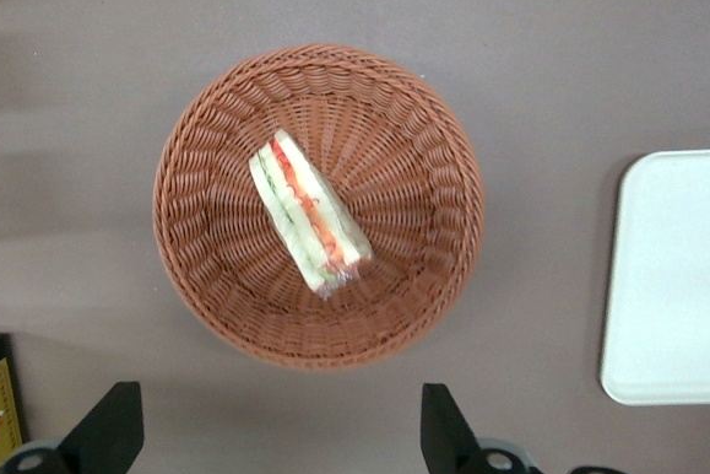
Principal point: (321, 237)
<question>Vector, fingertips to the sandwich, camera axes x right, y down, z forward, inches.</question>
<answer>(0.1, -2.7, 8.4)</answer>
